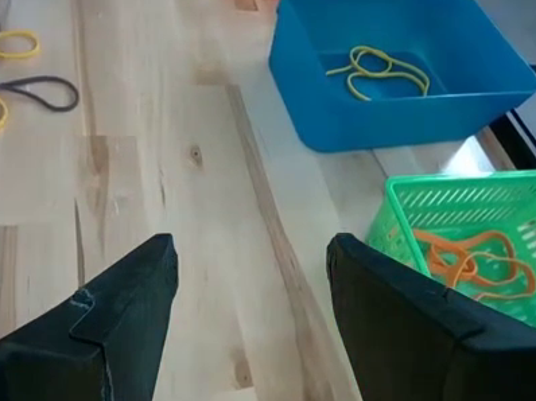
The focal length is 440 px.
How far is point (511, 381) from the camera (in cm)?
5.1
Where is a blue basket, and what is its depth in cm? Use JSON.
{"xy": [329, 117], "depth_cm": 30.1}
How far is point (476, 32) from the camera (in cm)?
37.6
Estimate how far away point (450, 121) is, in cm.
33.4
